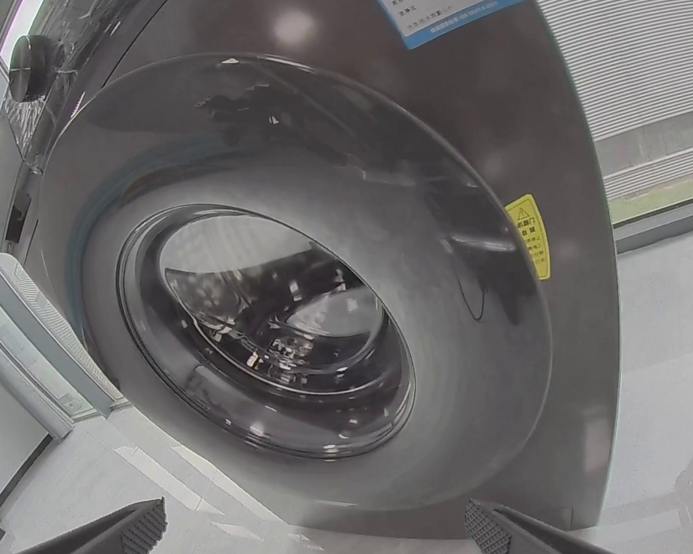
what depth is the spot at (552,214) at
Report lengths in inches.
About 7.0 inches.

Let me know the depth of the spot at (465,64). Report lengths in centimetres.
About 15.5 centimetres.

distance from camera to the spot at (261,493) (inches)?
About 19.8 inches.

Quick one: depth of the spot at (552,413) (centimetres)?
About 24.6 centimetres.

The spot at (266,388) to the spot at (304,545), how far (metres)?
About 0.421 metres.

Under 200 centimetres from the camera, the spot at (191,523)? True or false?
True.

